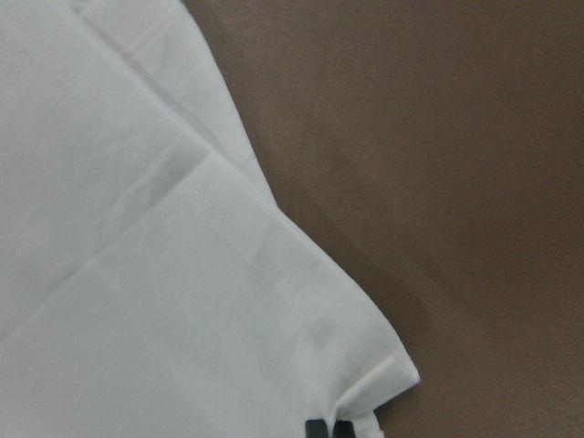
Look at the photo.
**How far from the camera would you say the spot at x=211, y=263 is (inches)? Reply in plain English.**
The spot at x=211, y=263 sits 6.4 inches from the camera.

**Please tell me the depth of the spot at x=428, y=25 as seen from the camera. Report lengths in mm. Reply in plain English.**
The spot at x=428, y=25 sits 168 millimeters from the camera.

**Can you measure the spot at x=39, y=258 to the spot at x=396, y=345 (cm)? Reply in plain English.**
The direct distance between the spot at x=39, y=258 and the spot at x=396, y=345 works out to 13.9 centimeters.

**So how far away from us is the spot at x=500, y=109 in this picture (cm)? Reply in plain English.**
In this image, the depth of the spot at x=500, y=109 is roughly 16.6 centimeters.

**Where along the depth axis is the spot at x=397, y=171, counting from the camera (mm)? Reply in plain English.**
The estimated depth of the spot at x=397, y=171 from the camera is 165 millimeters.

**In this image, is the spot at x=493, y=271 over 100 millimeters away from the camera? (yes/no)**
yes

